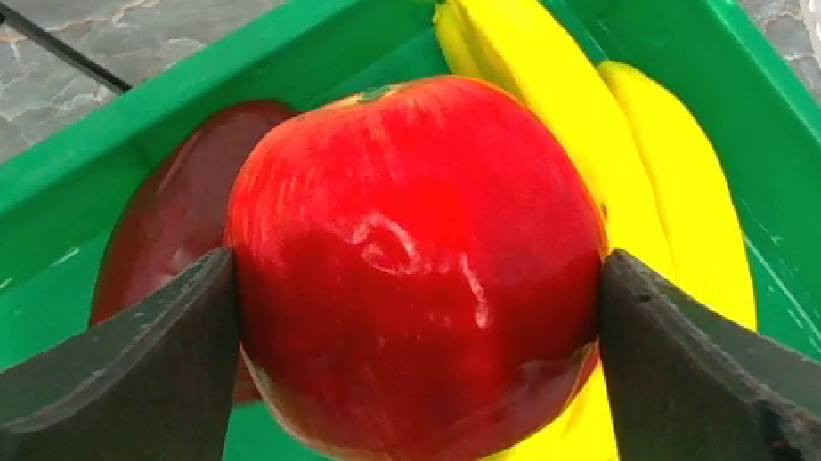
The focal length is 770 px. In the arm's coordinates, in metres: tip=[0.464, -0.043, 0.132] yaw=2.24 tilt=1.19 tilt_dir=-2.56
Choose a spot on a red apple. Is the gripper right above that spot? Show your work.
Red apple: at (414, 237)
Where the gripper would land: (420, 265)
Error right in the image ≈ -0.007 m
Error up in the image ≈ -0.001 m
Image right, in the arm's axes = (cos(yaw), sin(yaw)) = (cos(2.24), sin(2.24)) = (-0.620, 0.784)
Image up, in the arm's axes = (-sin(yaw), cos(yaw)) = (-0.784, -0.620)
Move = error right × image right + error up × image up = -0.007 × (-0.620, 0.784) + (-0.001) × (-0.784, -0.620) = (0.005, -0.005) m
Target = tip + move = (0.464, -0.043) + (0.005, -0.005) = (0.469, -0.048) m
Length of the move = √(0.005² + (-0.005)²) = 0.007 m
Lined up (within 0.02 m)? 0.007 < 0.02, so yes
